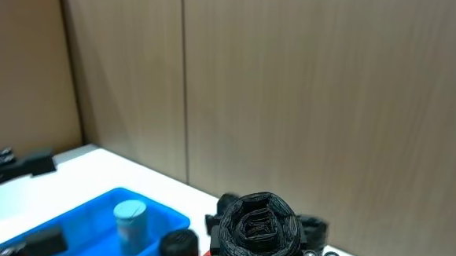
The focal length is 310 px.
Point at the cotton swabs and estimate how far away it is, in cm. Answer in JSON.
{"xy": [129, 224], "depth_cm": 47.9}
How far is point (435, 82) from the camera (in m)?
0.39
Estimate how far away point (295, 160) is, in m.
0.55
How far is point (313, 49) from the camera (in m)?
0.47
